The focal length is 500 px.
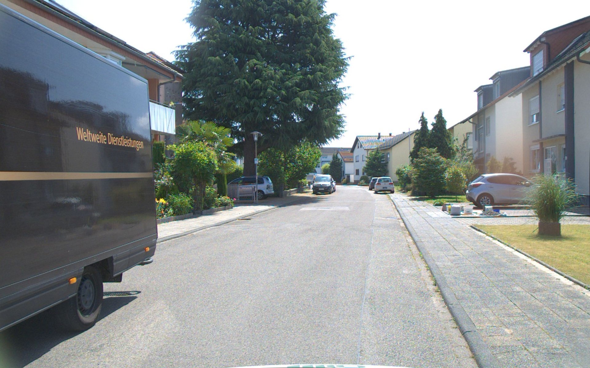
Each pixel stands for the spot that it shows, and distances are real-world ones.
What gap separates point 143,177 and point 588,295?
571 cm

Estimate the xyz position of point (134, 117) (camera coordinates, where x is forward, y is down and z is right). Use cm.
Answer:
(625, -76, -208)

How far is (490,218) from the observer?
1688 centimetres

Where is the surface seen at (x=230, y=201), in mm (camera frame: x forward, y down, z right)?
(24670, 953, -3466)

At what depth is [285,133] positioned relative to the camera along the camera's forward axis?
33.1 meters

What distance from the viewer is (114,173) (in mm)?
5590

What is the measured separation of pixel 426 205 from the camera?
2527cm

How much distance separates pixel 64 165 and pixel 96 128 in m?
0.69

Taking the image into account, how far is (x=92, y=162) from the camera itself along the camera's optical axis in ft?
16.5

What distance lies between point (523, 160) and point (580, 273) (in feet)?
85.1

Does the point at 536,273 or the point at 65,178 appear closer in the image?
the point at 65,178

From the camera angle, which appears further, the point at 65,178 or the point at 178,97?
the point at 178,97

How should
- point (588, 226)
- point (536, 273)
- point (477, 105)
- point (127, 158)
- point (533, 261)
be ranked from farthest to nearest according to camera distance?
1. point (477, 105)
2. point (588, 226)
3. point (533, 261)
4. point (536, 273)
5. point (127, 158)

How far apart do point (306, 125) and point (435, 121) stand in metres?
20.9

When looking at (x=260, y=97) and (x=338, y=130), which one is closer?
(x=260, y=97)

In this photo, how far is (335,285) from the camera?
23.4 feet

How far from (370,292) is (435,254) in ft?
11.8

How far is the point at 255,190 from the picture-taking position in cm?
3561

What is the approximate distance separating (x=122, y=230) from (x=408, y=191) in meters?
38.1

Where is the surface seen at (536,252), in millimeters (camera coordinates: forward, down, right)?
(9153, 1257, 4361)

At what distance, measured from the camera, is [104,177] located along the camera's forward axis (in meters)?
5.26

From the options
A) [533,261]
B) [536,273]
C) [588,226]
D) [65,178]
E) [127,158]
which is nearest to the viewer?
[65,178]

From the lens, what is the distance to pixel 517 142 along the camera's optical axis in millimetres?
36714
